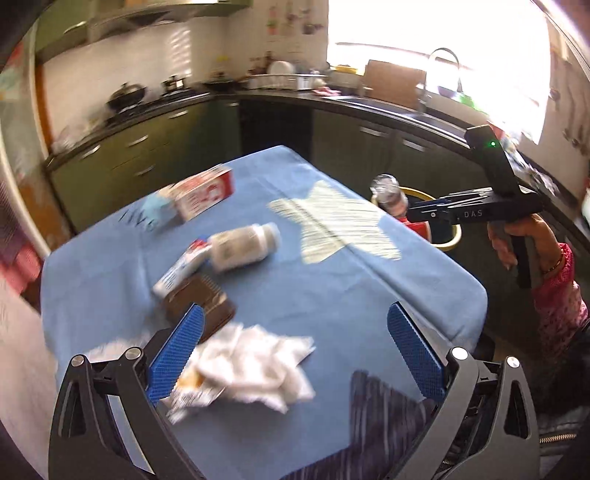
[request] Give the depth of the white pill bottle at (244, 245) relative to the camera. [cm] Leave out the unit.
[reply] 28
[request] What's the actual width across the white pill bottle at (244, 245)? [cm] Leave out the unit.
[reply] 5
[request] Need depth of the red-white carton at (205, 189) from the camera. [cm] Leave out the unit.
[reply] 36
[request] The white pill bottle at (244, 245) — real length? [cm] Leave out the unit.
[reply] 9
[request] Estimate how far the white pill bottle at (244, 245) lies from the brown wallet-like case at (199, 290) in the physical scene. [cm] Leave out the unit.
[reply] 8
